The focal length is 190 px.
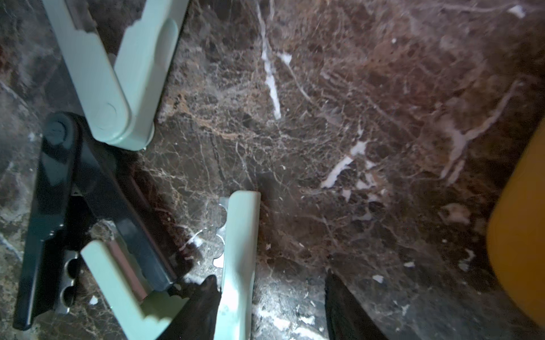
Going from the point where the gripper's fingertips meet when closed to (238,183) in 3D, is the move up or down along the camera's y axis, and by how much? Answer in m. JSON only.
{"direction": "up", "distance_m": 0.044}

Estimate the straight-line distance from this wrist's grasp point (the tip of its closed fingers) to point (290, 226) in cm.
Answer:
4.1

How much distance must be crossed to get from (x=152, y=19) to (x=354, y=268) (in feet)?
0.68

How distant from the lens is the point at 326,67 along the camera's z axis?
133mm

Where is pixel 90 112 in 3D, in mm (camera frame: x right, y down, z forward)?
(-119, -39, 127)

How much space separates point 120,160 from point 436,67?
229 millimetres

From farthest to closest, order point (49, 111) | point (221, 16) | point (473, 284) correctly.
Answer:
1. point (49, 111)
2. point (221, 16)
3. point (473, 284)

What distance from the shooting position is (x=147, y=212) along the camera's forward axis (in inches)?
5.35

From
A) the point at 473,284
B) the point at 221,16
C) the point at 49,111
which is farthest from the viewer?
the point at 49,111

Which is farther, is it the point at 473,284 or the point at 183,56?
the point at 183,56

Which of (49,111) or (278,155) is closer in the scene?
(278,155)

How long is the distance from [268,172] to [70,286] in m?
0.17

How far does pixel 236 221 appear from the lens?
117 mm

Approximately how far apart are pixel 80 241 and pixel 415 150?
0.25 m

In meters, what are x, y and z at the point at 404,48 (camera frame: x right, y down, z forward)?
(0.089, -0.078, 0.125)

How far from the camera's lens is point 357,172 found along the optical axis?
4.93 inches

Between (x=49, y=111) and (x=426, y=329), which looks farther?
(x=49, y=111)

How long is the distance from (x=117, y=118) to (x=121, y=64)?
0.125 feet

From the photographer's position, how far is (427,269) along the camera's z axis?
0.379ft

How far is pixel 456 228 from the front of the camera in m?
0.11

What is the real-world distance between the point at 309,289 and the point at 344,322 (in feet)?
0.20

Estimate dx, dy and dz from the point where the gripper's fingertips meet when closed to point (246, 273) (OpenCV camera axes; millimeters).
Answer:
(-15, 6, 22)

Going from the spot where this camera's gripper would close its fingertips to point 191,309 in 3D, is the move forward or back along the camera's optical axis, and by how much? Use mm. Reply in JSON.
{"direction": "back", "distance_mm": 26}

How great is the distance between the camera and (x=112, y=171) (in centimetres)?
13.2

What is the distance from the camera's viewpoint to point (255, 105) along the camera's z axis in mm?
139

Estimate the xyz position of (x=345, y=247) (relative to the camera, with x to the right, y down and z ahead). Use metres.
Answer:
(0.049, 0.044, 0.124)

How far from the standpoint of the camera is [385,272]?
0.12 meters
